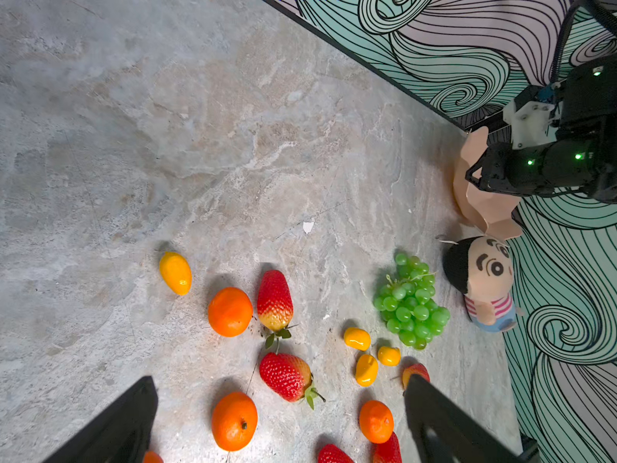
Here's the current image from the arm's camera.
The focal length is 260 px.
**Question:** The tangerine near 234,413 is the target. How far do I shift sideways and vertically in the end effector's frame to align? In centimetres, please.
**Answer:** left by 4.2 centimetres and down by 14.6 centimetres

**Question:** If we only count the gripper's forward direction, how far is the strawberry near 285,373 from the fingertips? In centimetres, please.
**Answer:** 11.4 centimetres

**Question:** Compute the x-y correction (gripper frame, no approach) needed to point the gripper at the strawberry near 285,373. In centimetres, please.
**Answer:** right by 0.4 centimetres and down by 14.6 centimetres

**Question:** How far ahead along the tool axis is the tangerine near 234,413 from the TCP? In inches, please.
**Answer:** 3.0 inches

